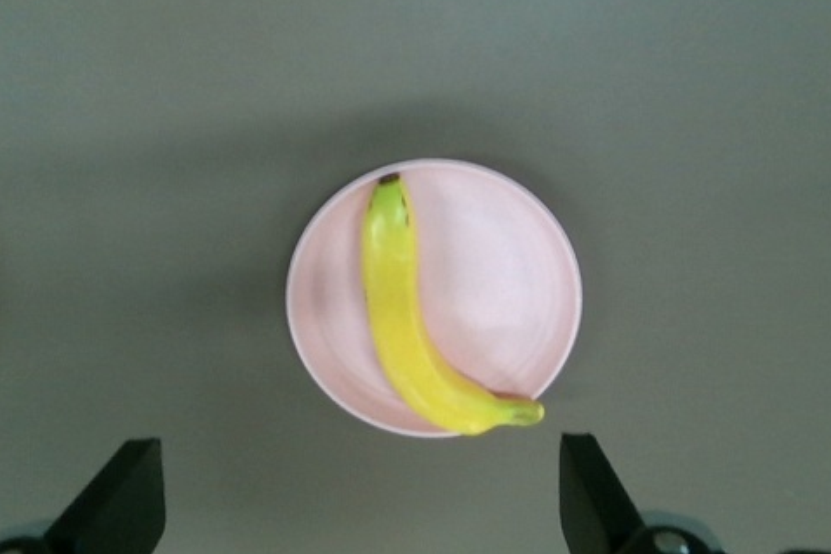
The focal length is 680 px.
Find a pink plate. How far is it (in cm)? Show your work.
Location: (499, 270)
Endpoints: (300, 357), (562, 232)
Apparent size = sqrt((562 - 300)^2 + (357 - 232)^2) = 290 px
True size: about 19.6 cm
Distance = focal length * true size / apparent size = 680 * 19.6 / 290 = 46.0 cm
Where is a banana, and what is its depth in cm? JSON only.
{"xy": [433, 389], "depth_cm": 45.6}
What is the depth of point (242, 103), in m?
0.448
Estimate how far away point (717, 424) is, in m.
0.487
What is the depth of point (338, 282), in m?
0.463
